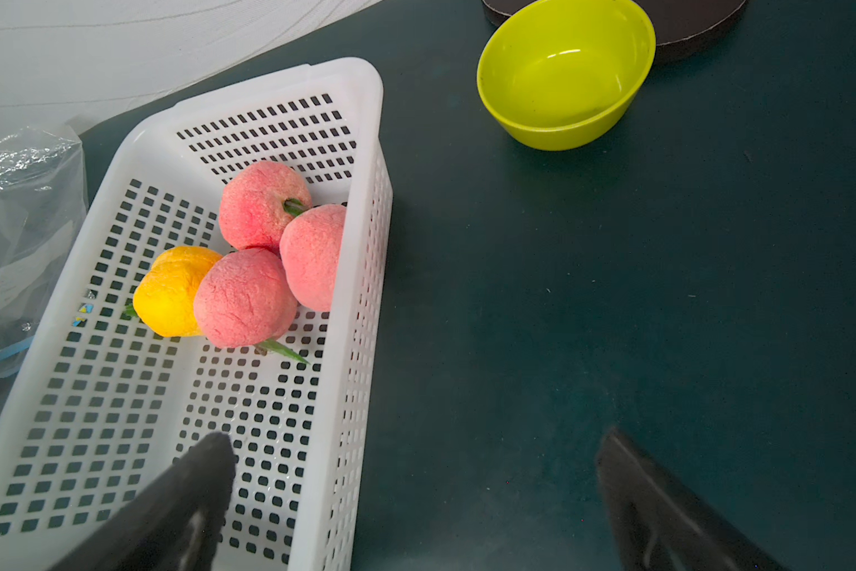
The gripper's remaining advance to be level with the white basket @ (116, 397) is 16cm.
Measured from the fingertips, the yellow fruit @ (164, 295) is 27cm away.
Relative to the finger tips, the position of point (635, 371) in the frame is higher.
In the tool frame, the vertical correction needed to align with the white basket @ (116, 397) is 16cm down.
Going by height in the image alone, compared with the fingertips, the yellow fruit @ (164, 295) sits higher.
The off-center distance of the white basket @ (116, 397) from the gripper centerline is 24cm left.
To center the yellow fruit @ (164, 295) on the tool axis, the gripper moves 19cm left and 8cm down.
